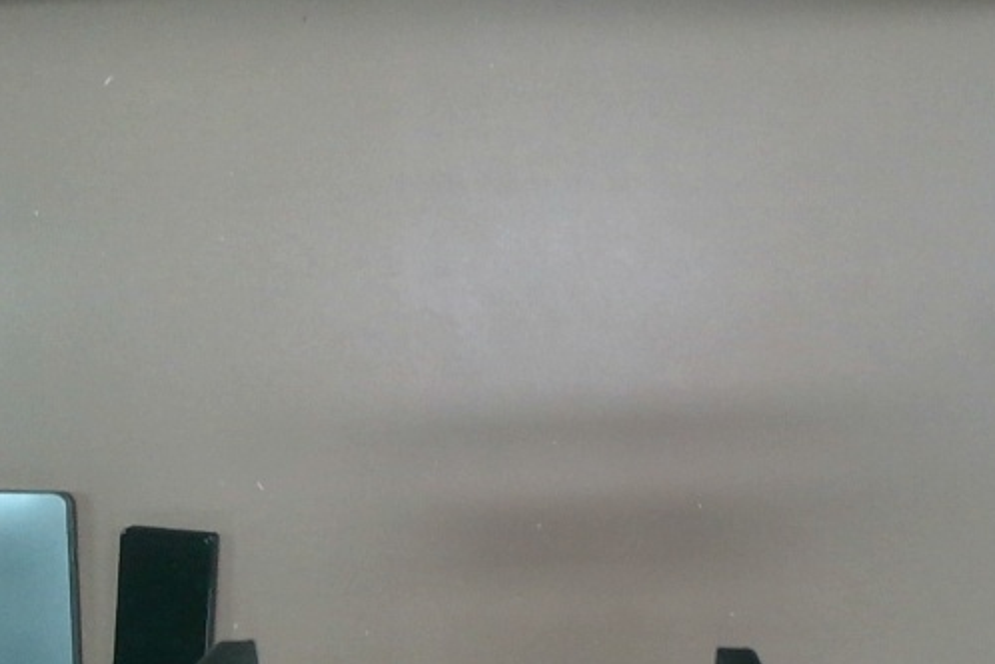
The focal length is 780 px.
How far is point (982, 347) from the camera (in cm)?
56.3
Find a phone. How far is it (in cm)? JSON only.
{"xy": [164, 627], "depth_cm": 58.4}
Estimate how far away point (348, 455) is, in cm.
57.8
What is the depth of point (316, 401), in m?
0.575
